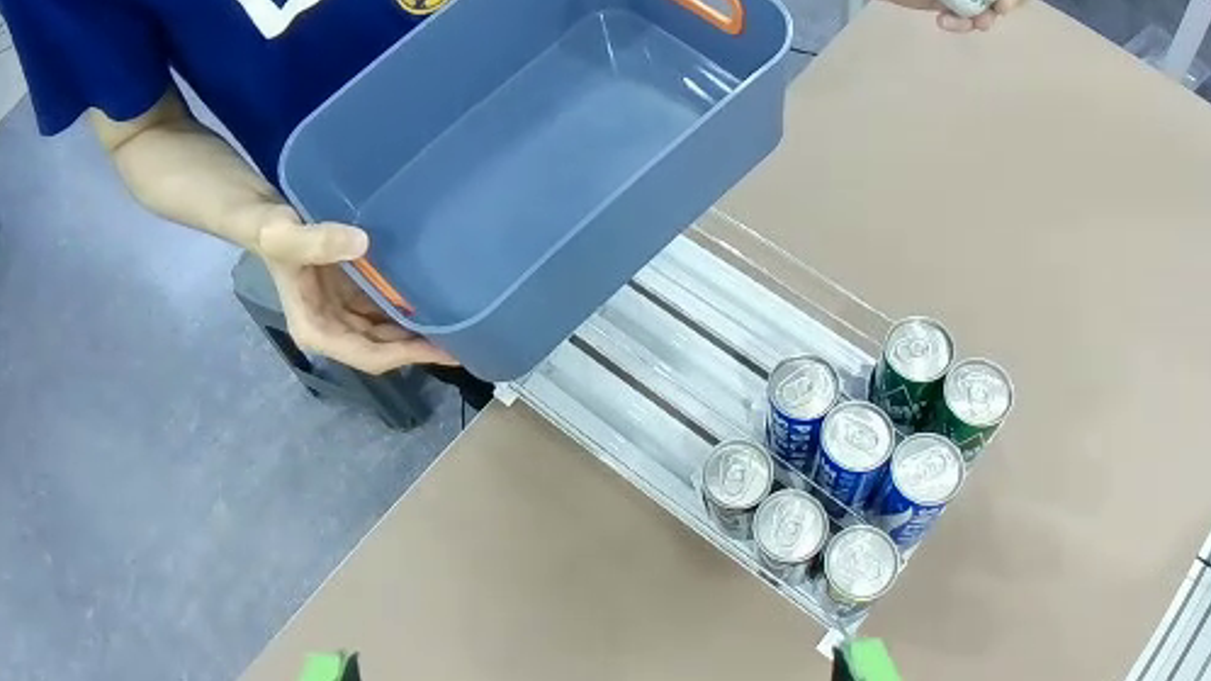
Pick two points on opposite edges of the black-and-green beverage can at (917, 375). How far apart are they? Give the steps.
Actual size ≈ 4.6 cm
Opposite edges: (879, 362), (939, 383)
Size in the image = √((939 - 879)² + (383 - 362)²) = 64 px
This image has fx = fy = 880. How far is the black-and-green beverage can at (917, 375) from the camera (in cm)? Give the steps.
Depth = focal length · actual size / size in the image = 880 · 4.6 / 64 = 63.2 cm
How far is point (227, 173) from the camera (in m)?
0.589
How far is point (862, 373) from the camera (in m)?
0.743
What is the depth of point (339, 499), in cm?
176.7
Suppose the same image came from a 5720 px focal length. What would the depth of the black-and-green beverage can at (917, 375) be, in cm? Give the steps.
Depth = focal length · actual size / size in the image = 5720 · 4.6 / 64 = 411.1 cm
